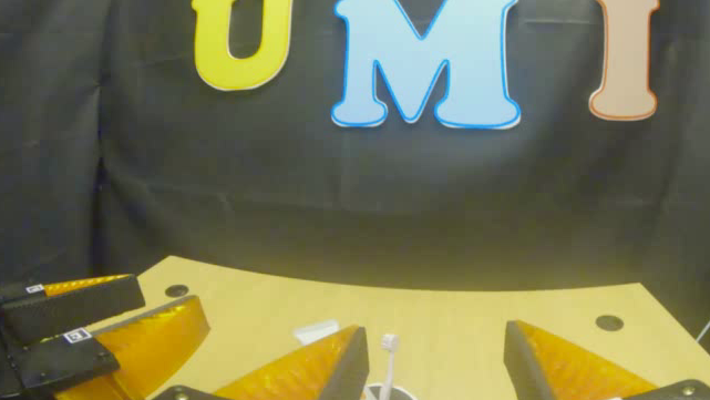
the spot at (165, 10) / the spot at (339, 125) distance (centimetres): 65
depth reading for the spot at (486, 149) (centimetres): 58
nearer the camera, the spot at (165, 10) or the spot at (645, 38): spot at (645, 38)
